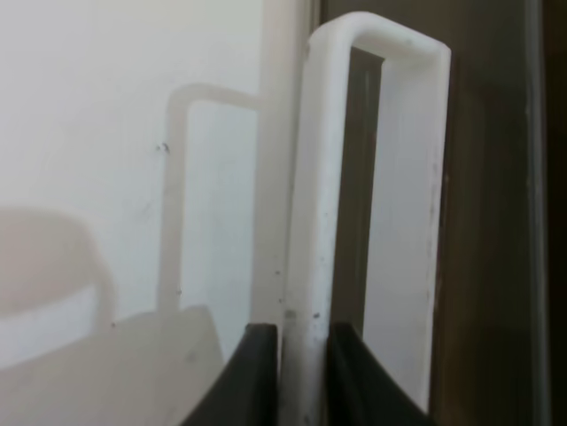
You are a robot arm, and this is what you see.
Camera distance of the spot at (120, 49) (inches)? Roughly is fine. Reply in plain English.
It's about 6 inches away.
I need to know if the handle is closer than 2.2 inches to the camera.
no
